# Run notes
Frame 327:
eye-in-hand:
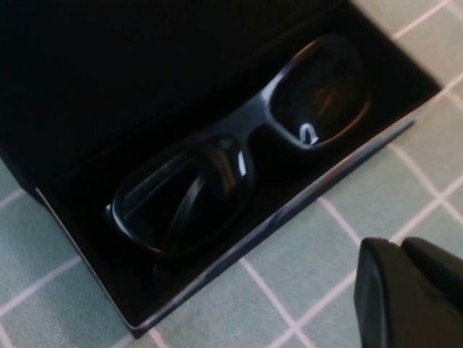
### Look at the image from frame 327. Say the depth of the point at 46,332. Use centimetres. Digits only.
18.1

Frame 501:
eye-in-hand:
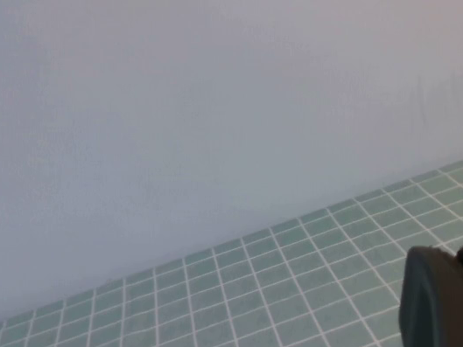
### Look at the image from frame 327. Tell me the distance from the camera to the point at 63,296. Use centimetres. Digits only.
18.6

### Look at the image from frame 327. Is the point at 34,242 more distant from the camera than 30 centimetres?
nope

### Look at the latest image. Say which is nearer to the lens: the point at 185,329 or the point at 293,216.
point at 185,329

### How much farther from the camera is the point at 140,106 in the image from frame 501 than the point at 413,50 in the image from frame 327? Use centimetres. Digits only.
47.3

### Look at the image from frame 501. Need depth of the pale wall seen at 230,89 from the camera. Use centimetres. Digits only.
72.2

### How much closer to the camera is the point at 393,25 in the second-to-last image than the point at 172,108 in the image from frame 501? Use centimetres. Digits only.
47.5

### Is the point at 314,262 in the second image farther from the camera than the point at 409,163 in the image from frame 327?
yep

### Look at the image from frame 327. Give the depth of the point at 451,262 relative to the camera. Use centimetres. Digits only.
9.8

